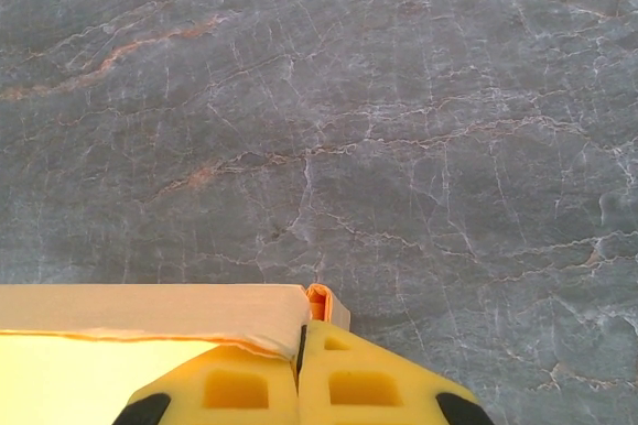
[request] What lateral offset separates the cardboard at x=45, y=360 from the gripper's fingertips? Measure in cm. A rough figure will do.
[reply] Left 6 centimeters
